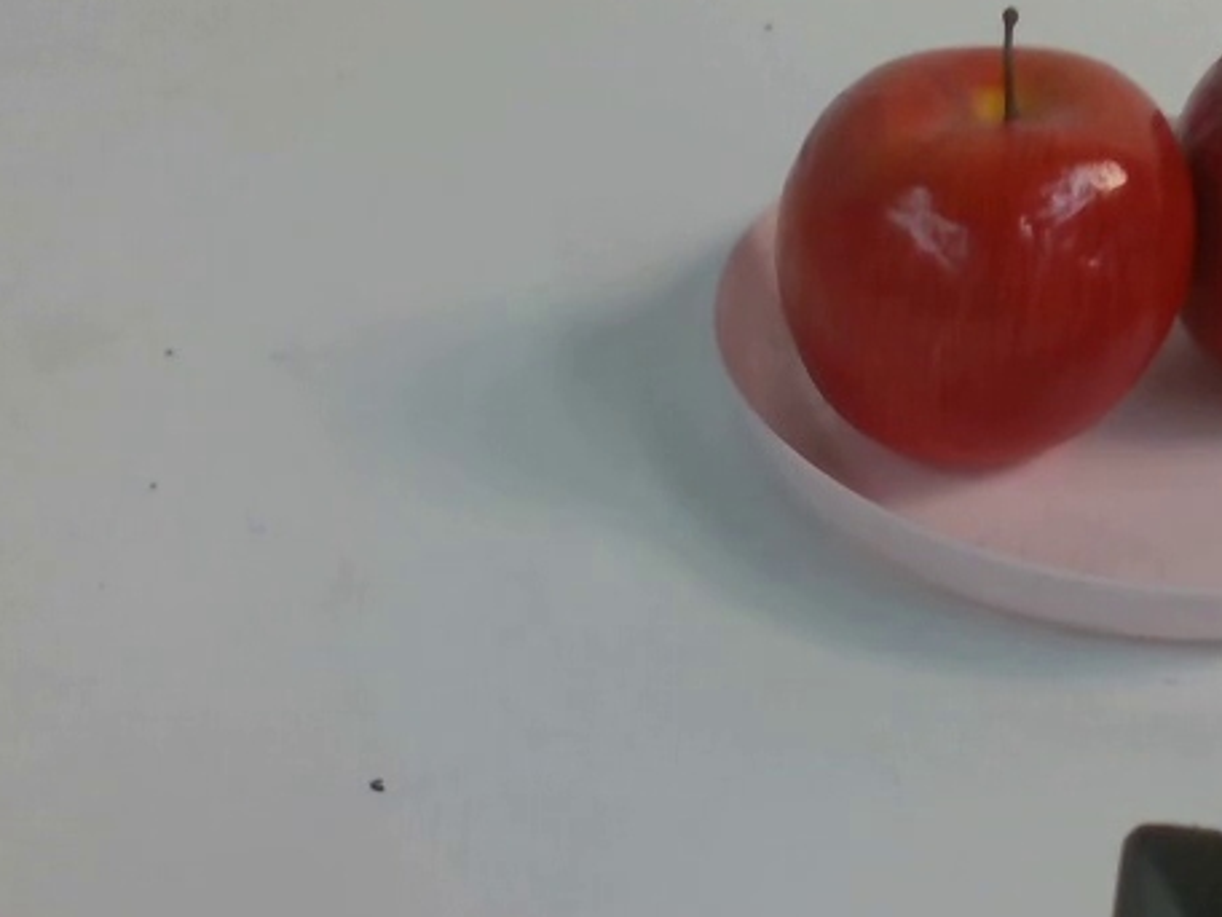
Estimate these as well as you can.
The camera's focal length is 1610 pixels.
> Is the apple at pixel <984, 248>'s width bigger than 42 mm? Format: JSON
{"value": true}
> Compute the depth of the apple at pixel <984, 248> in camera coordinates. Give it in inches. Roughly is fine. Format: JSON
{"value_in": 11}
